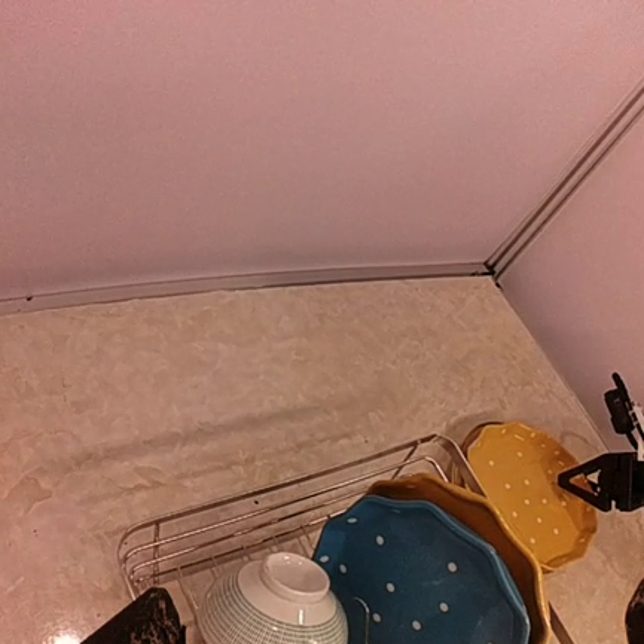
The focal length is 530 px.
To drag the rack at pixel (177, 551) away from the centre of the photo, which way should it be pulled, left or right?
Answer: left
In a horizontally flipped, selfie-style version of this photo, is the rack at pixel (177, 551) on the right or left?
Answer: right
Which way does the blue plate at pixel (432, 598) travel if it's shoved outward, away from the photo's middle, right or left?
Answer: right
